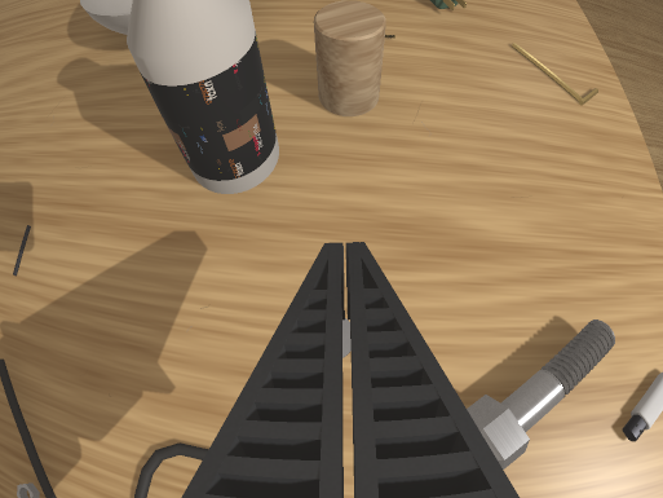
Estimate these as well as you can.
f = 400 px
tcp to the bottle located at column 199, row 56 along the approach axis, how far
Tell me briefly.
Roughly 5.8 cm ahead of the tips.
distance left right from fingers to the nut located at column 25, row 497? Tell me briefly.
It comes to 18.0 cm left.
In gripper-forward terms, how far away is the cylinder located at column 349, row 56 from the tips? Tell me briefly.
13.1 cm more.
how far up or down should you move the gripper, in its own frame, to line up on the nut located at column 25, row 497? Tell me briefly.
Moving 14.1 cm down aligns it.
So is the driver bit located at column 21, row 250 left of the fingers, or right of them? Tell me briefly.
That's left.
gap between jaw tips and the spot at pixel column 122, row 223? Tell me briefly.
About 17.2 cm straight-line.
